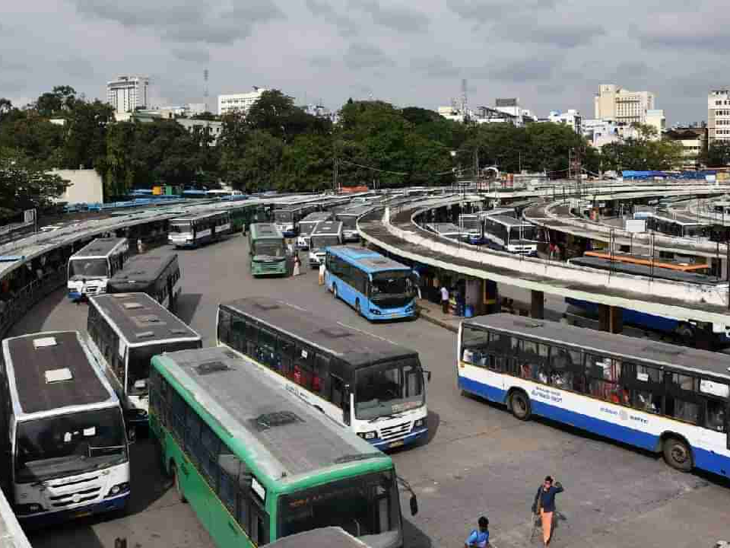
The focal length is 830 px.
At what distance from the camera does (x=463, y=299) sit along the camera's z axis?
28523 mm

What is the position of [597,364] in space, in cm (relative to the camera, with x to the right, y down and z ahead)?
(432, 168, 1537)

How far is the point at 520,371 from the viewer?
17.1m

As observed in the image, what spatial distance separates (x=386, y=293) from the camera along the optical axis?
89.7 ft

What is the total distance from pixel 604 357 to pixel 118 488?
8729mm

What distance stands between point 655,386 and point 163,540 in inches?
335

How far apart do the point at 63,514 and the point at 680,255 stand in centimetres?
2750

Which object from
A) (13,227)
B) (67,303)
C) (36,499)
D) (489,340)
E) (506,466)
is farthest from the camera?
(13,227)

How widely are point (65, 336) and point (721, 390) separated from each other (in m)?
12.3

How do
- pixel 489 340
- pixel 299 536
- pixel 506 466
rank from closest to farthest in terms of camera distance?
1. pixel 299 536
2. pixel 506 466
3. pixel 489 340

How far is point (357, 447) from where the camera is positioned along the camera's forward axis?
986 cm

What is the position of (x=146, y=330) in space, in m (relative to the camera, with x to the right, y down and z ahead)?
(-4.50, 1.17, 17.19)

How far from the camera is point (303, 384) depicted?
16.7 m

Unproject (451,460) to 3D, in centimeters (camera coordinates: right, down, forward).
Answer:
(156, 337, 1497)

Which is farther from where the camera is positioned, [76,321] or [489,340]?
[76,321]

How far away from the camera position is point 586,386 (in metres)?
15.6

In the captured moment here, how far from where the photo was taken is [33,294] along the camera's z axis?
32.7 metres

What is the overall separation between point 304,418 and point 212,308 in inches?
824

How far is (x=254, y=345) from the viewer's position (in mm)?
19407

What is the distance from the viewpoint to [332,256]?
108 ft

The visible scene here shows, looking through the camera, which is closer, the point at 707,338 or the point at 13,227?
the point at 707,338

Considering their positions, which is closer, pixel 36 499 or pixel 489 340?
pixel 36 499

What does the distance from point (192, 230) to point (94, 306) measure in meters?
29.8
